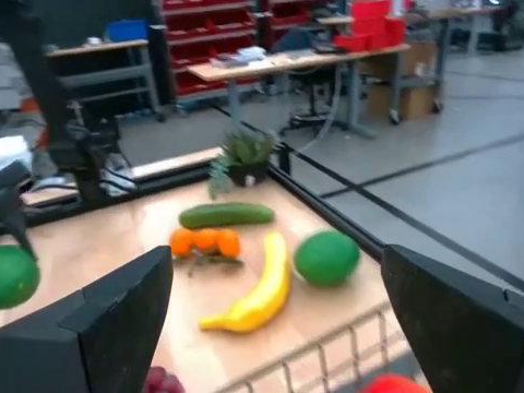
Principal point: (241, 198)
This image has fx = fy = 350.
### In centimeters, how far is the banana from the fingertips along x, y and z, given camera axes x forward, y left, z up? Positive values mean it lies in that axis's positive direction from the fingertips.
[29.3, -0.3, -10.9]

